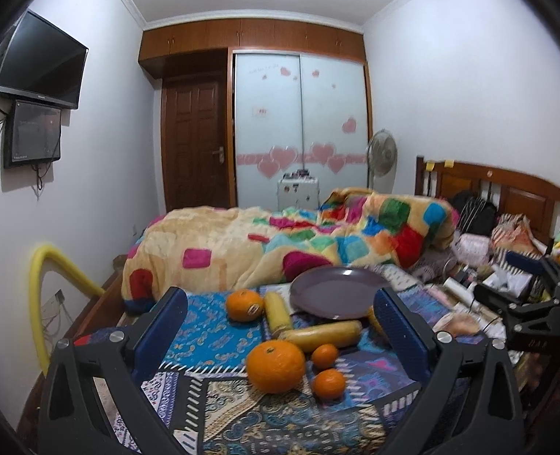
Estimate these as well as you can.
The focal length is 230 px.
<question>How far into the scene is the spot at pixel [227, 373], counting from the camera? No need to be exact.</question>
<answer>That's 24 centimeters.</answer>
<question>Depth to the spot at pixel [437, 198], please. No need to be exact.</question>
<answer>I'd estimate 143 centimeters.</answer>
<question>What's the range from the camera to the spot at pixel [220, 153]? No need to be exact.</question>
<answer>The depth is 261 centimeters.</answer>
<question>does the spot at pixel [253, 356] sit further than 10 centimeters away from the lens
Answer yes or no.</question>
<answer>Yes.</answer>
<question>Please report the distance between the lens and the spot at pixel [107, 100]. No need to be exact.</question>
<answer>About 120 centimeters from the camera.</answer>
